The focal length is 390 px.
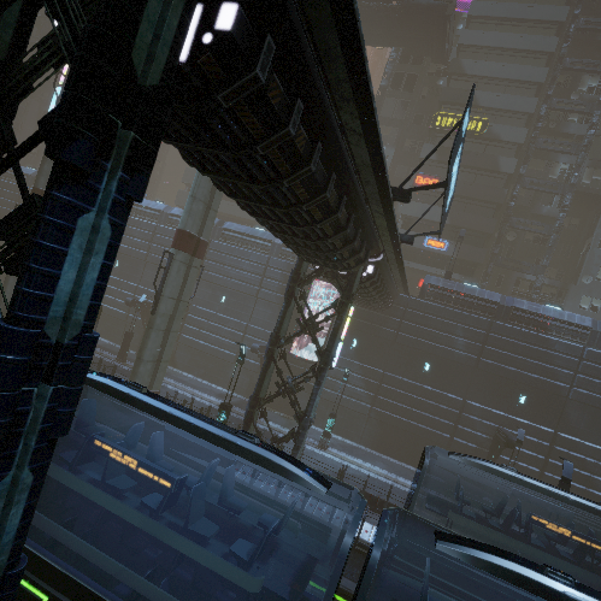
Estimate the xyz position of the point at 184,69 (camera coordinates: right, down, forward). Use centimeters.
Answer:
(-149, -297, 531)

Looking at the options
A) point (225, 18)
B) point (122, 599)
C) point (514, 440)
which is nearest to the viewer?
point (225, 18)

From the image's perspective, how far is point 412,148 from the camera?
144 ft

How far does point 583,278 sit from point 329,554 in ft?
120

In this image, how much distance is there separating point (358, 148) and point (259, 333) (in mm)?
23922

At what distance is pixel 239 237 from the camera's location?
35028 millimetres

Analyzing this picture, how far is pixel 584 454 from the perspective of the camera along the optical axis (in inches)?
949

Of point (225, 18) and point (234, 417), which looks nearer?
point (225, 18)

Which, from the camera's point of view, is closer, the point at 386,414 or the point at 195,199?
the point at 195,199

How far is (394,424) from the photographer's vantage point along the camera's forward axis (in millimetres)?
27939

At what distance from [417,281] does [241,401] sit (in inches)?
900

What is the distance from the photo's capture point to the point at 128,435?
8.62 metres

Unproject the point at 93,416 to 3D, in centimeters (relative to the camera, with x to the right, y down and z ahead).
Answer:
(-512, 289, 946)

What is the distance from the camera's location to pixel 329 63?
7155 mm

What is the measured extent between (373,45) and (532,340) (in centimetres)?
3579

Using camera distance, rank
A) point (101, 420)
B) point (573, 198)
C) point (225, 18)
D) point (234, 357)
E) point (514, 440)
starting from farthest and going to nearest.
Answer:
point (573, 198) > point (234, 357) > point (514, 440) > point (101, 420) > point (225, 18)

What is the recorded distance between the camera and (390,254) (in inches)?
756

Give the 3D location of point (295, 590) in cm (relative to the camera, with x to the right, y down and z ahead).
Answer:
(-8, 498, 622)

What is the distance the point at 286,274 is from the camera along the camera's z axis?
106 feet

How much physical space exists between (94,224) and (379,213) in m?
10.9

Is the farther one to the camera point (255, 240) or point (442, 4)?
point (442, 4)

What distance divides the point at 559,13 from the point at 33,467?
5248cm

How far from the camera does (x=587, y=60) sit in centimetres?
3797
